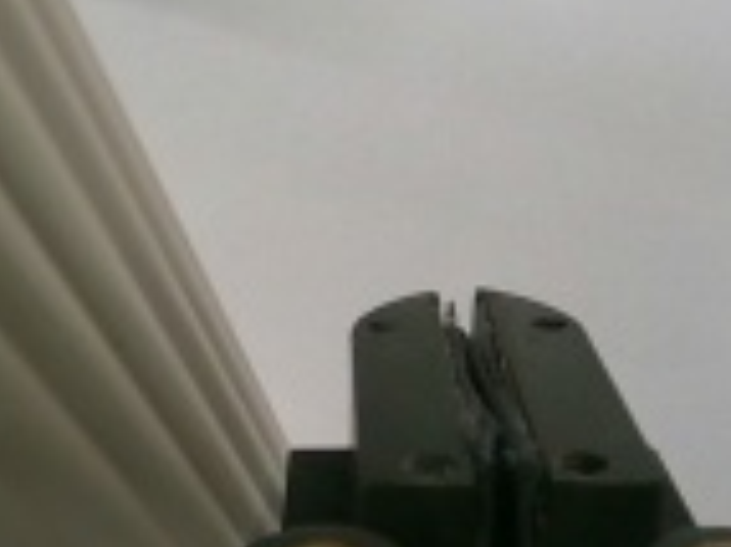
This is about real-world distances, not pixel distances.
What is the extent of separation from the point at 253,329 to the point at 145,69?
0.057 metres

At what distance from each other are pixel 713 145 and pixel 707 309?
1.07 inches

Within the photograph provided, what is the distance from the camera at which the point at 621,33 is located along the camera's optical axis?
173mm

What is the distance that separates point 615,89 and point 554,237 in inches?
1.10

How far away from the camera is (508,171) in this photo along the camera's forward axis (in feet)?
0.534

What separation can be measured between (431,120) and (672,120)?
3.5cm

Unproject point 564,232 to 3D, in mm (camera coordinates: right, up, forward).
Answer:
(28, 6, 155)

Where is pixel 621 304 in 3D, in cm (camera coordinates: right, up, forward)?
(3.4, -0.4, 14.8)

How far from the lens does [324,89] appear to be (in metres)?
0.178

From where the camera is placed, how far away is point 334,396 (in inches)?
5.80

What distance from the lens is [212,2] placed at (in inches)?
7.61

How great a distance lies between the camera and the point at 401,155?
168 mm

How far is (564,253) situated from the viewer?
0.154 metres

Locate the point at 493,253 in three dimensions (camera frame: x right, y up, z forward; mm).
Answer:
(18, 3, 156)

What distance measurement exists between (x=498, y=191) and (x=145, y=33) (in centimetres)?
7.1

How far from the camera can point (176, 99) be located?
18.2 cm

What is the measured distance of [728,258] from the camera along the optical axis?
149mm
